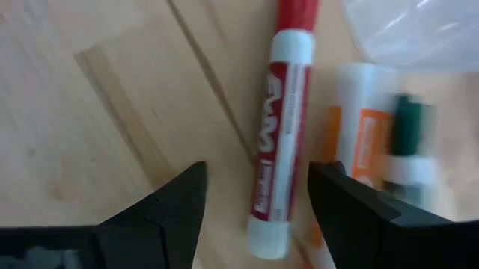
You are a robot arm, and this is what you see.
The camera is 11 cm above the table.
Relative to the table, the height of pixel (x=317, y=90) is 0 cm.
